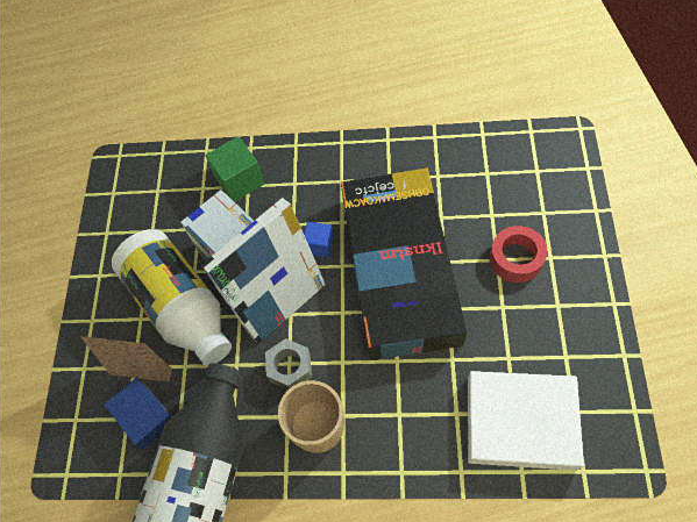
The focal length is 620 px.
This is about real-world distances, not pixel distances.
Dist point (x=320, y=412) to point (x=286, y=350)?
6.3 cm
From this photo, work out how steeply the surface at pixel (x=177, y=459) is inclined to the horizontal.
7°
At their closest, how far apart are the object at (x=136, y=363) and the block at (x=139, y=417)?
0.4 cm
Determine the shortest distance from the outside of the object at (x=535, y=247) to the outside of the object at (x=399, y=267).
4.3 cm
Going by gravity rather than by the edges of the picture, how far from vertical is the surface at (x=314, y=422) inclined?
90°
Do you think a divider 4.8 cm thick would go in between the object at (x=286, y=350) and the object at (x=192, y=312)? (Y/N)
N
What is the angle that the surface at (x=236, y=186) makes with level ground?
90°
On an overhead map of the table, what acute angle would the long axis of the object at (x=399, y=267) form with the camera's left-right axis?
82°
